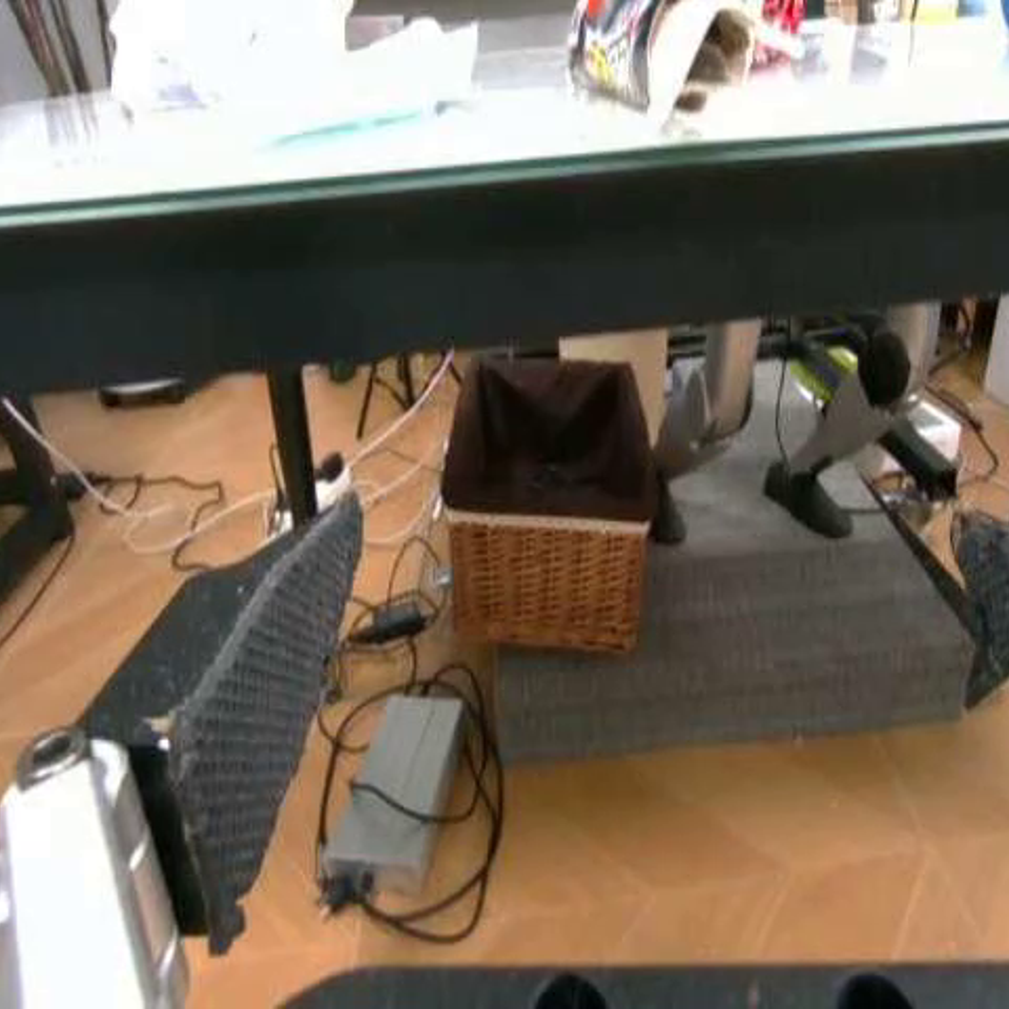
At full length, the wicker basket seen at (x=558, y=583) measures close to 28.7 cm.
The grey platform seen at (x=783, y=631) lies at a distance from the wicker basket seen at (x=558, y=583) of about 37.8 cm.
